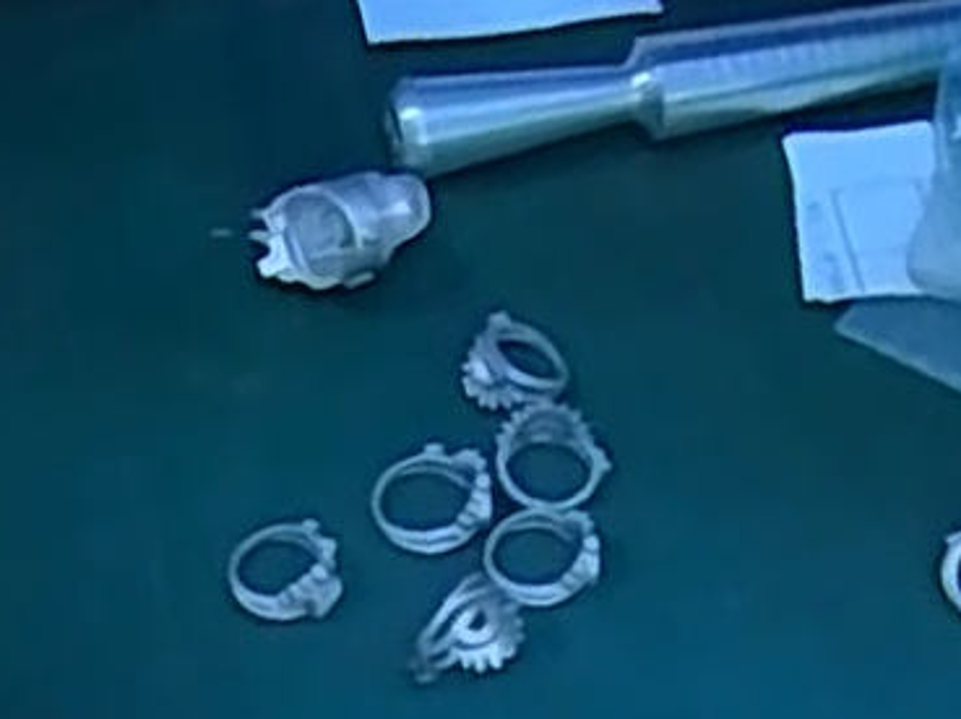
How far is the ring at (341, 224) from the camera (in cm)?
39.7
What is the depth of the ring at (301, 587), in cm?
35.5
